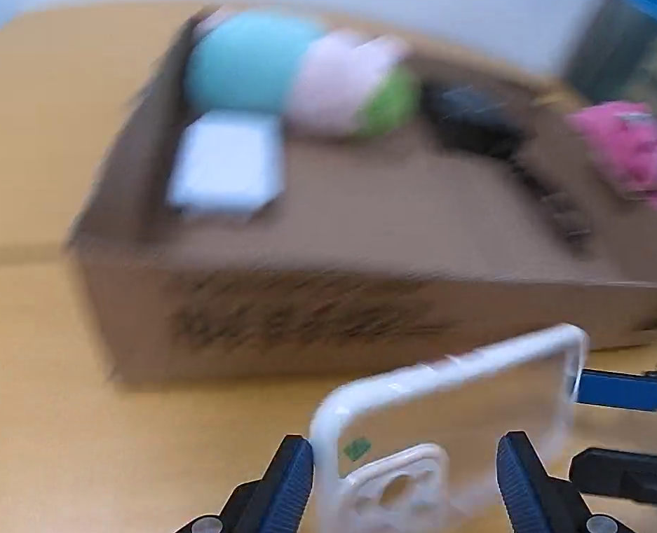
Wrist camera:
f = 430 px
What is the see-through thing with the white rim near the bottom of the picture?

It's a clear phone case with a camera cutout.

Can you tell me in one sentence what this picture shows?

A gripper's two jaws are at a clear phone case with a white rim, in front of an open cardboard box holding a few blurry items on a wooden table.

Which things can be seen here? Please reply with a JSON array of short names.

["cardboard box", "clear phone case with white rim", "teal, pink and green soft-looking object", "white rectangular object", "black object", "bright pink object", "gripper jaws", "wooden table"]

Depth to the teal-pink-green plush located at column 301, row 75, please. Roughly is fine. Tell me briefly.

It's roughly 34 cm from the lens.

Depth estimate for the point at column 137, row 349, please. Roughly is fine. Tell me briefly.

It's about 18 cm away.

